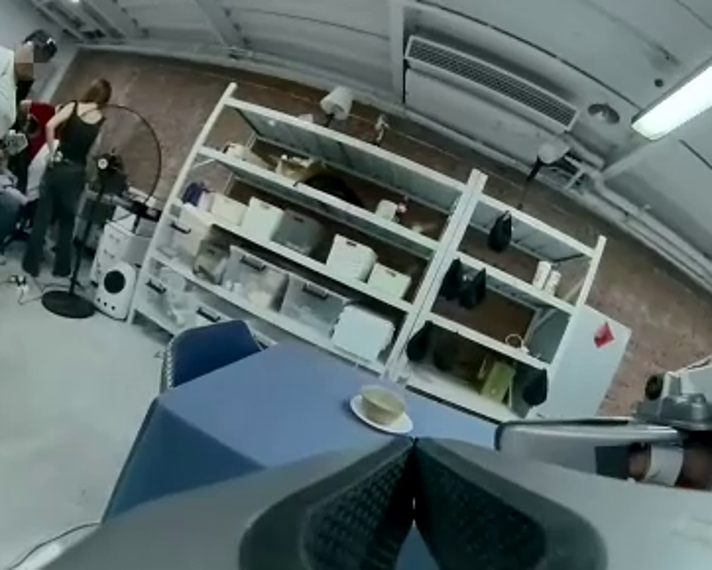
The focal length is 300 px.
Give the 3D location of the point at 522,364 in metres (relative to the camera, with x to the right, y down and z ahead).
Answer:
(1.196, 0.584, 1.886)

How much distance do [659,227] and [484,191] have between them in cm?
157.1

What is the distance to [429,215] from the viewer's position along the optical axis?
236.4 centimetres

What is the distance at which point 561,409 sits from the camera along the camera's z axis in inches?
63.56

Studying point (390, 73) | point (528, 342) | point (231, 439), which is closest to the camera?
point (231, 439)

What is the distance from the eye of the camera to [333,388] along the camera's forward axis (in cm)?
70.8

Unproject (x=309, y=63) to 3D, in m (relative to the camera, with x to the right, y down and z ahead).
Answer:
(-0.548, -2.278, 2.720)

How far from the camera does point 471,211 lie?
1723 millimetres

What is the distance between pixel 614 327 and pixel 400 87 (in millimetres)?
2516

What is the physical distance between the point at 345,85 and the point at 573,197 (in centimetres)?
227.3

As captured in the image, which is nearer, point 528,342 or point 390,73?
point 528,342

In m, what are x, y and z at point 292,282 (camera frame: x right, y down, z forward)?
(-0.405, -0.020, 1.888)

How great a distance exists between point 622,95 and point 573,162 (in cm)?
61.1

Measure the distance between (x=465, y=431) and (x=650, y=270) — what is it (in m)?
2.947

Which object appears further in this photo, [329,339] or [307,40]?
[307,40]

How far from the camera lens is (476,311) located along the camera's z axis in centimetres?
225.7

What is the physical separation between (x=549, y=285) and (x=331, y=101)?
1.928 metres

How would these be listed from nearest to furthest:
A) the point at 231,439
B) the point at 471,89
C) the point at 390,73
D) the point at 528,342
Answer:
the point at 231,439 < the point at 471,89 < the point at 528,342 < the point at 390,73

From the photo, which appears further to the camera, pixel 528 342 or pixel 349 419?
pixel 528 342

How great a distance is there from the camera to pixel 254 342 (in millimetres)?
814

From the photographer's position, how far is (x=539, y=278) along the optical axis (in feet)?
5.451

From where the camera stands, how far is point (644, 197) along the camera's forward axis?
1.919 m

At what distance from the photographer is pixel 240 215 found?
1.964 m
